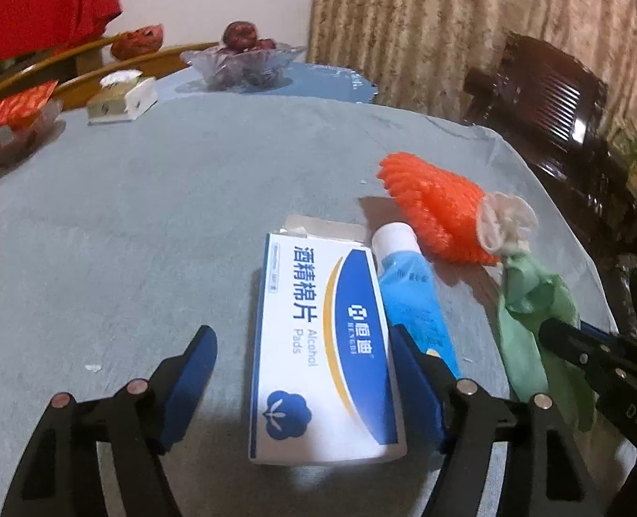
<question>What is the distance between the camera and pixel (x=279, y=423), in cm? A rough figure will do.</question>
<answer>Roughly 8 centimeters</answer>
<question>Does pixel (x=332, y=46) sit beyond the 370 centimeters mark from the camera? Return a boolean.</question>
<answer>False</answer>
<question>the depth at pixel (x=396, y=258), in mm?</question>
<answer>Roughly 149 millimeters</answer>
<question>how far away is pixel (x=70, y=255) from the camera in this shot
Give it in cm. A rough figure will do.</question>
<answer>Roughly 16 centimeters</answer>
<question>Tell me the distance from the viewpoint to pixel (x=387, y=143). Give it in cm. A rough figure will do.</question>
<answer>Roughly 31 centimeters</answer>
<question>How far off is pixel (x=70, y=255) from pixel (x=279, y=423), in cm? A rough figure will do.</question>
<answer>Roughly 20 centimeters</answer>
